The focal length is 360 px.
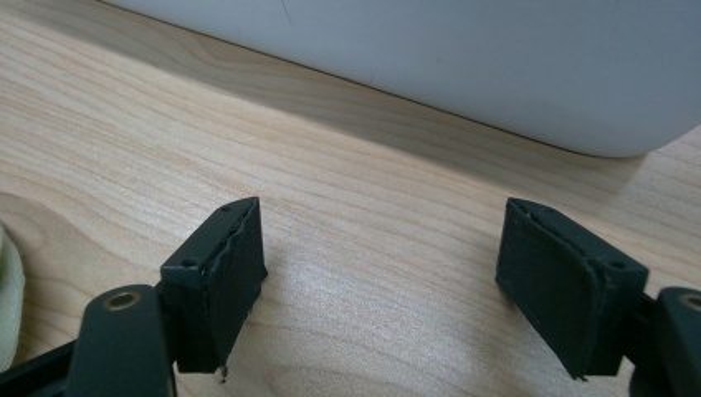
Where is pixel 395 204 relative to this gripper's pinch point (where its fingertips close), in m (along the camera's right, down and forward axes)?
(0.006, -0.005, 0.003)

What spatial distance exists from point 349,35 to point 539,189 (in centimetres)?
8.1

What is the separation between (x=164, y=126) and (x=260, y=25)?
5.2 cm

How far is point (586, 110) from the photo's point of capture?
0.339 feet

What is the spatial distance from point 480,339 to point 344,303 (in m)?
0.04

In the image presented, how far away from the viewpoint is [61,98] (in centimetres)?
14.0

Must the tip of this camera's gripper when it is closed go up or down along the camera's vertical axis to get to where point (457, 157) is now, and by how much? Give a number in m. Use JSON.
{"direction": "up", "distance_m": 0.020}

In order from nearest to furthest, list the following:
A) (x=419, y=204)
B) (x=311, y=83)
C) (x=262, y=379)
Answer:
(x=262, y=379) < (x=419, y=204) < (x=311, y=83)

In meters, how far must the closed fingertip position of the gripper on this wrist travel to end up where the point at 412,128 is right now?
0.04

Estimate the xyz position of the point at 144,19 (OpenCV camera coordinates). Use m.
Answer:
(-0.095, -0.083, 0.165)

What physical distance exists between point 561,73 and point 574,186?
40 millimetres

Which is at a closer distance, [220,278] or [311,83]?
[220,278]

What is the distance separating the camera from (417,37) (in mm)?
108

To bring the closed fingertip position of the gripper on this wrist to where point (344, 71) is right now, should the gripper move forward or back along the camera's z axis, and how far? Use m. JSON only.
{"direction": "forward", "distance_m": 0.022}

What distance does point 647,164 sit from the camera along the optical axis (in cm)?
12.2

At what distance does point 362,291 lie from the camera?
10.2cm

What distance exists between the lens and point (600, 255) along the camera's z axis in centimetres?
6.2

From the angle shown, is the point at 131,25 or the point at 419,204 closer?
the point at 419,204

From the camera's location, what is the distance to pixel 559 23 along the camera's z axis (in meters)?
0.09

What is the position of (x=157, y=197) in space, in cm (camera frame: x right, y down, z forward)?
(-6.3, 0.0, 11.7)

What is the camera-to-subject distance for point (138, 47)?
155 mm

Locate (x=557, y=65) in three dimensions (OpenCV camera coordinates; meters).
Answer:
(0.056, -0.036, 0.096)

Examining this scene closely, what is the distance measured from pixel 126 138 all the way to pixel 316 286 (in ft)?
0.29

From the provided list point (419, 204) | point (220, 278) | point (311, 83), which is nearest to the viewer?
point (220, 278)

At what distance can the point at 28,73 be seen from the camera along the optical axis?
0.15 m

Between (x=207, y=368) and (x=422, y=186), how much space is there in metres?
0.08

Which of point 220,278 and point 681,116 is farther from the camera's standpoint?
point 681,116
